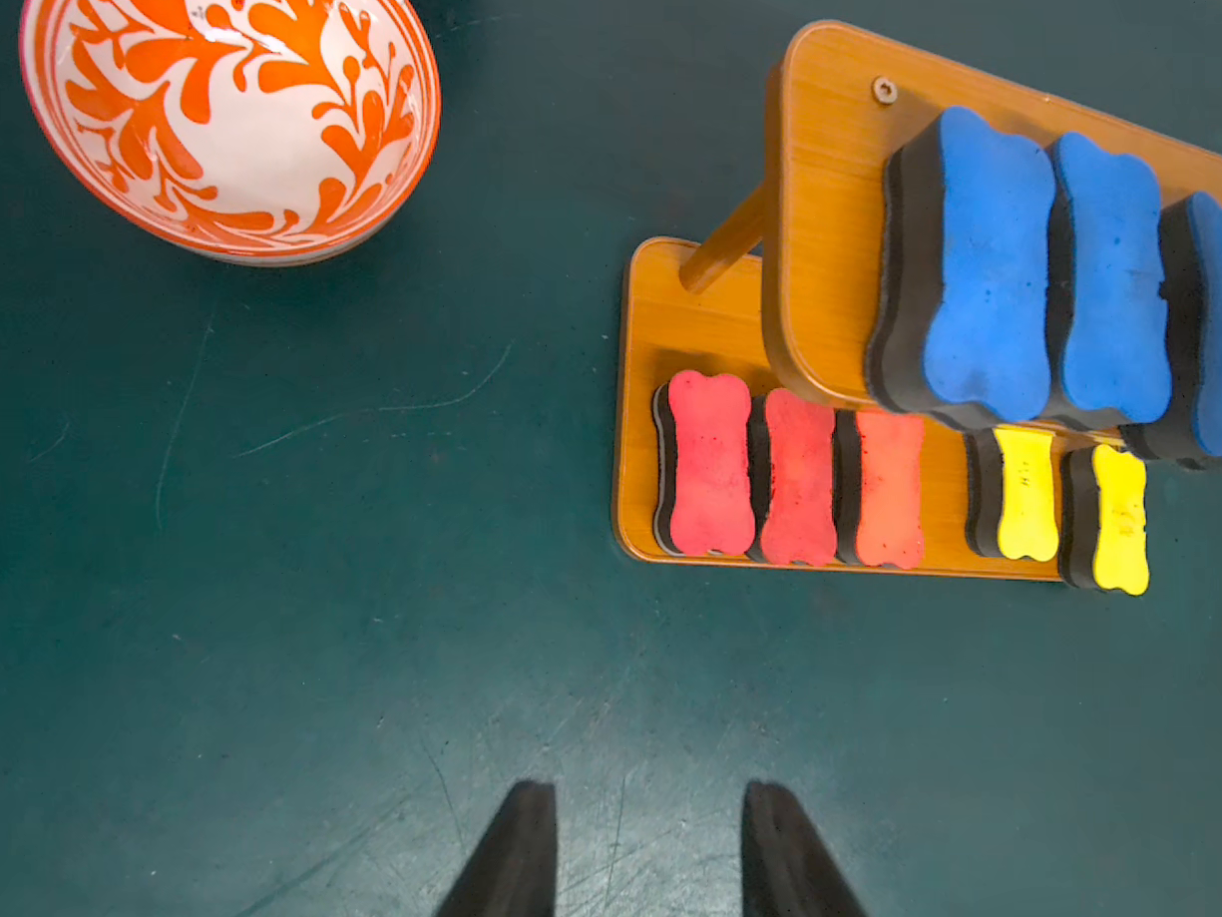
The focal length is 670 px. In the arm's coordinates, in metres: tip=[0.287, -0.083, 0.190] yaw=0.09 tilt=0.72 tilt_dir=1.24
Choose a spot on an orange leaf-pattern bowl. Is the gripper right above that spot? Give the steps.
Orange leaf-pattern bowl: at (230, 72)
Going straight down, the gripper lands at: (498, 665)
Offset right in the image ≈ -0.103 m
Offset up in the image ≈ 0.199 m
Image right, in the arm's axes = (cos(yaw), sin(yaw)) = (cos(0.09), sin(0.09)) = (0.996, 0.090)
Image up, in the arm's axes = (-sin(yaw), cos(yaw)) = (-0.090, 0.996)
Move = offset right × image right + offset up × image up = -0.103 × (0.996, 0.090) + 0.199 × (-0.090, 0.996) = (-0.120, 0.189) m
Goal = tip + move = (0.287, -0.083) + (-0.120, 0.189) = (0.167, 0.106) m
Distance to move = √((-0.120)² + 0.189²) = 0.224 m
Lined up (within 0.02 m)? 0.224 ≥ 0.02, so no
